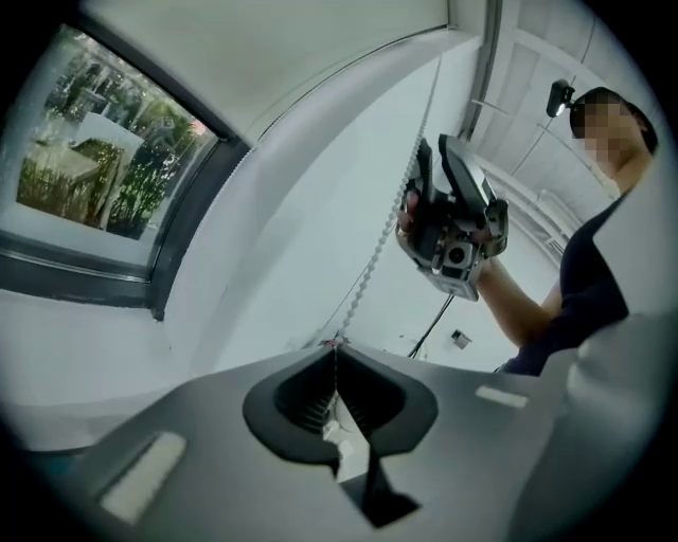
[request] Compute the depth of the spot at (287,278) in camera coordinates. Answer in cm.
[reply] 39.7 centimetres from the camera.
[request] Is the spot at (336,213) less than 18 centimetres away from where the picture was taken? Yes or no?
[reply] No
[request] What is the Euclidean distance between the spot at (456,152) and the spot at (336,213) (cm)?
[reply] About 30.7 centimetres, straight-line.
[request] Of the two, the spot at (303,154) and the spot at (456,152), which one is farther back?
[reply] Probably the spot at (303,154).
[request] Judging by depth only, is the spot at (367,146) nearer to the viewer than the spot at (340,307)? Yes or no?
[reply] Yes
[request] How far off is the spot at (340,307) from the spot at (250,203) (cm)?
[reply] Looks like 110.1 centimetres.
